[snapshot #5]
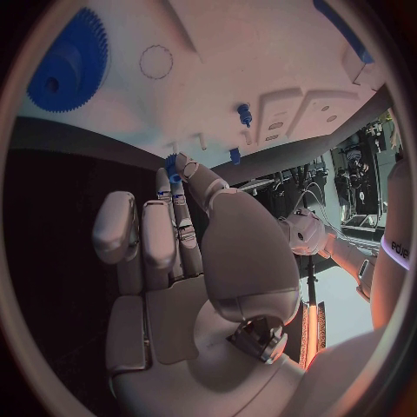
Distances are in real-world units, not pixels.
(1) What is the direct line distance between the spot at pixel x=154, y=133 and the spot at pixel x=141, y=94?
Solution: 0.053 m
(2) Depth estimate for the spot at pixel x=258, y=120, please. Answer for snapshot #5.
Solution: 0.139 m
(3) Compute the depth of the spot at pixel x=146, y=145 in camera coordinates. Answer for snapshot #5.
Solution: 0.139 m
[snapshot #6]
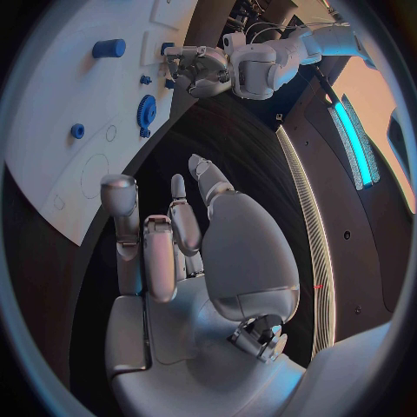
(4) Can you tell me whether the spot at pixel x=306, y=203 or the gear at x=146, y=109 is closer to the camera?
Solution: the gear at x=146, y=109
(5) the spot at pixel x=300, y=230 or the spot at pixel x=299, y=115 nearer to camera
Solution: the spot at pixel x=300, y=230
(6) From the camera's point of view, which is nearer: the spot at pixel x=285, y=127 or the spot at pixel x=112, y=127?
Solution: the spot at pixel x=112, y=127
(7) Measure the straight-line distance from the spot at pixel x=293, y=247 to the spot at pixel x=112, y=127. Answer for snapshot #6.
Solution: 1.324 m
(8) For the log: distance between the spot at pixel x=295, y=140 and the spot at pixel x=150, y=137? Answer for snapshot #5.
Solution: 0.300 m
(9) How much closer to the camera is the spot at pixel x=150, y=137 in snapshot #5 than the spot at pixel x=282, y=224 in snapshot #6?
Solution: 0.840 m
